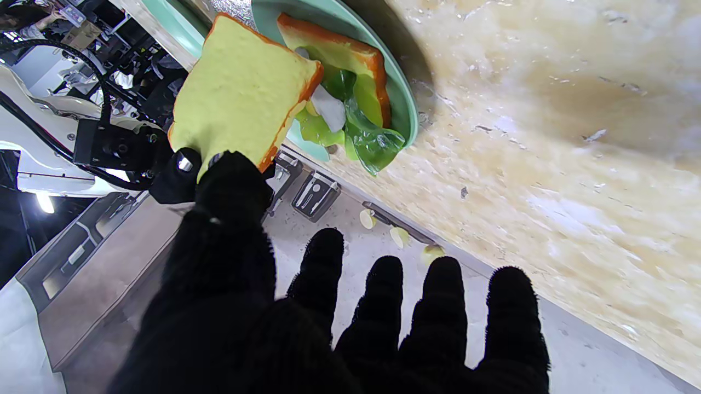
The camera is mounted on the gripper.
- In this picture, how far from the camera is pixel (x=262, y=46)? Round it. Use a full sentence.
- The distance between the camera and pixel (x=262, y=46) comes out to 21 centimeters.
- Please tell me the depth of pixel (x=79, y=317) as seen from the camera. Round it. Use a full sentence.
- From the viewpoint of this photo, pixel (x=79, y=317) is 75 centimeters away.
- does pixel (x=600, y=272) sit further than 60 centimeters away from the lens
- Nope
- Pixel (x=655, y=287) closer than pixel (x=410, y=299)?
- Yep
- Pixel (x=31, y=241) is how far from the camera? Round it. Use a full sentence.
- The distance from the camera to pixel (x=31, y=241) is 262 centimeters.
